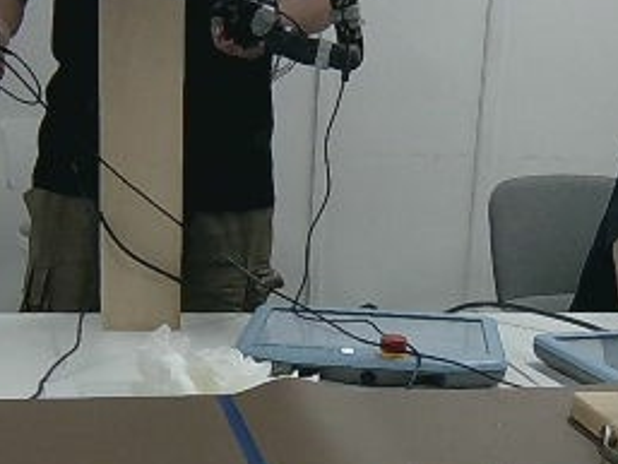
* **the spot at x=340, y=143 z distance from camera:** 2.76 m
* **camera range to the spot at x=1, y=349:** 1.27 m
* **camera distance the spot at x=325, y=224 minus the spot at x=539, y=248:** 0.58 m
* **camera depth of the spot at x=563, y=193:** 2.23 m
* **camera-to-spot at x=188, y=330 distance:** 1.40 m
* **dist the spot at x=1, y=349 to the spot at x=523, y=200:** 1.23 m
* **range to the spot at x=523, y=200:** 2.21 m
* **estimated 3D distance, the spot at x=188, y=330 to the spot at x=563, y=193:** 1.07 m
